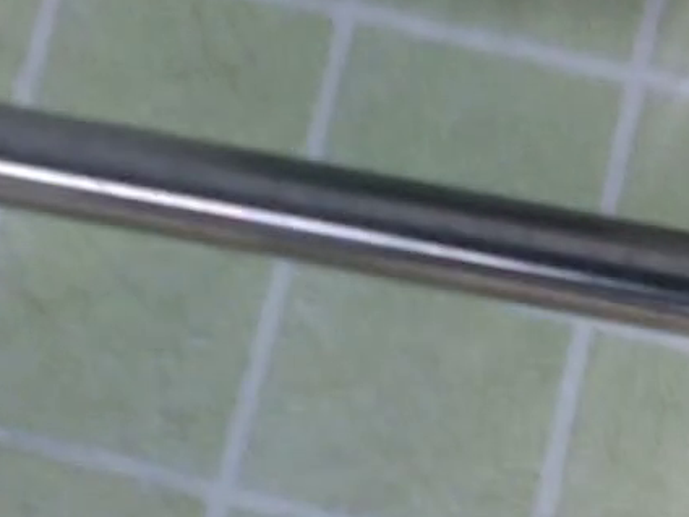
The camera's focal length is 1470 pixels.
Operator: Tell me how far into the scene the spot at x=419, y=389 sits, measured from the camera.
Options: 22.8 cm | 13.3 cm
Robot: 22.8 cm
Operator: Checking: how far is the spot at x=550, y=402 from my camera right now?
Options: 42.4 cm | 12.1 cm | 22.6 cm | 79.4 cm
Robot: 22.6 cm
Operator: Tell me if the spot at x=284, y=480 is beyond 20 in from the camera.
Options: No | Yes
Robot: No
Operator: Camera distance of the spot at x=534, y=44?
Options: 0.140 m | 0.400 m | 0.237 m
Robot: 0.237 m
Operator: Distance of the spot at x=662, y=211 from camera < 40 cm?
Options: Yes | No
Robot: Yes
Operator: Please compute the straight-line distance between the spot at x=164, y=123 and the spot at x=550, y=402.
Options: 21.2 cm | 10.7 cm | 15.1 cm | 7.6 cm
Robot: 7.6 cm
